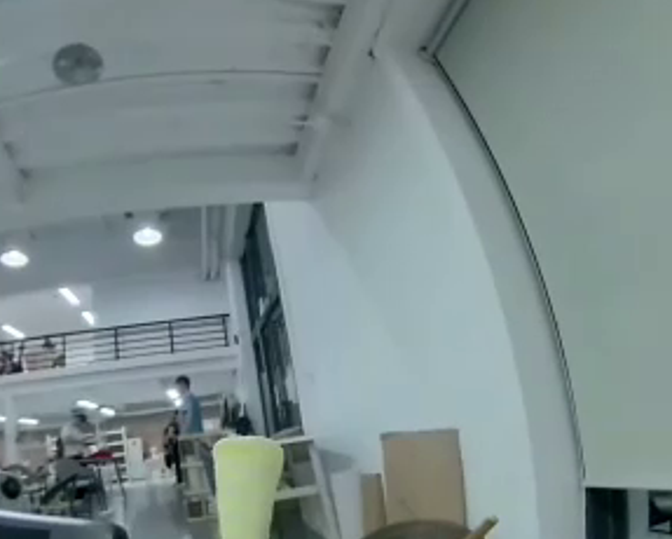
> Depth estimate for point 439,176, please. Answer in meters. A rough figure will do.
Roughly 1.35 m from the viewpoint.
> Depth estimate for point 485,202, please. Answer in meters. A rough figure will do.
Roughly 1.27 m from the viewpoint.
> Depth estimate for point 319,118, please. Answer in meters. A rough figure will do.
Roughly 2.10 m from the viewpoint.
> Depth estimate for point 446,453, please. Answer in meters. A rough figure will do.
Roughly 1.25 m from the viewpoint.
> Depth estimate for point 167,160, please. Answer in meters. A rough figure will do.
Roughly 2.22 m from the viewpoint.
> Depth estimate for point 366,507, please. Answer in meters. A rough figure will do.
Roughly 1.71 m from the viewpoint.
